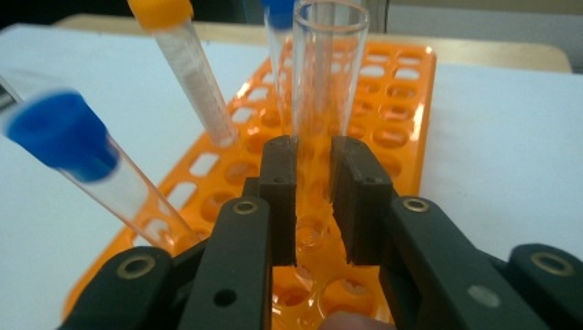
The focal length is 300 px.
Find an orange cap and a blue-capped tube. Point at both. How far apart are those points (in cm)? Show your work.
Orange cap: at (158, 14), depth ≈ 10.8 cm
Blue-capped tube: at (55, 127), depth ≈ 6.4 cm
Offset in the image plane ≈ 4.7 cm
Depth offset = 10.8 - 6.4 = 4.4 cm
Distance = √(offset in the image plane² + depth offset²) = √(4.7² + 4.4²) = 6.4 cm
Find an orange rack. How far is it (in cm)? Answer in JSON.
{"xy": [322, 286], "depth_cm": 11.1}
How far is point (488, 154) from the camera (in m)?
0.21
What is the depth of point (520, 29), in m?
1.22
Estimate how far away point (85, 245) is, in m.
0.19
